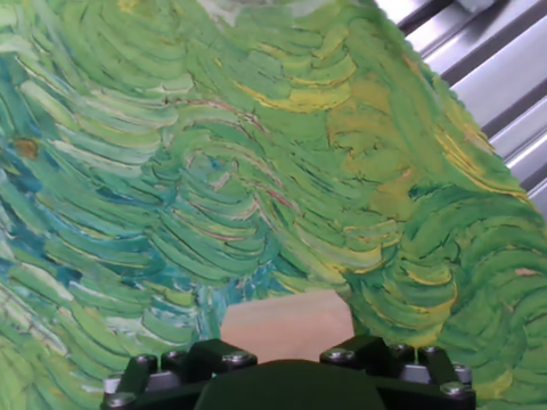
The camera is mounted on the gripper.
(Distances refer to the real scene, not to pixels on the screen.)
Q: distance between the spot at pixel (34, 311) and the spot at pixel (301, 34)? 21.4 centimeters
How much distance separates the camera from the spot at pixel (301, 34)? 29.8 centimeters
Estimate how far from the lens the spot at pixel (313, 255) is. 29.5 centimeters
